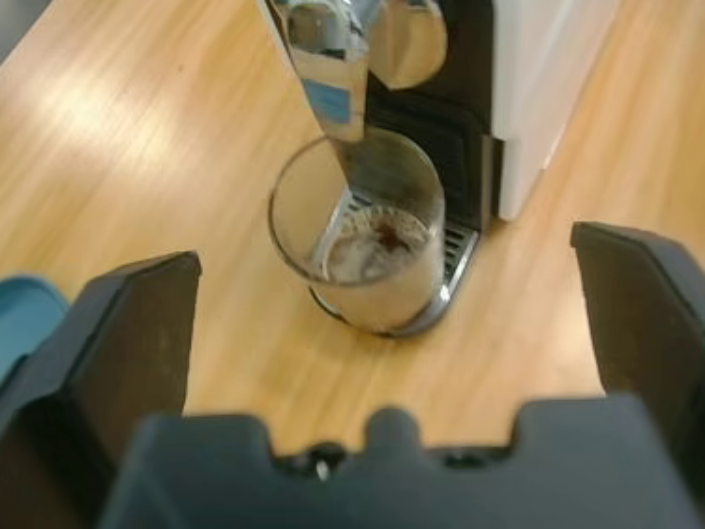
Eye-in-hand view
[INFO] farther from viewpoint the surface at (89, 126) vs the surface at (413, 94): The surface at (89, 126).
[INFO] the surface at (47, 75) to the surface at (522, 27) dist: 403mm.
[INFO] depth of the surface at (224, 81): 412mm.
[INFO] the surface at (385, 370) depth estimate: 307mm.
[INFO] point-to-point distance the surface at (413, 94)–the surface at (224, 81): 236mm.
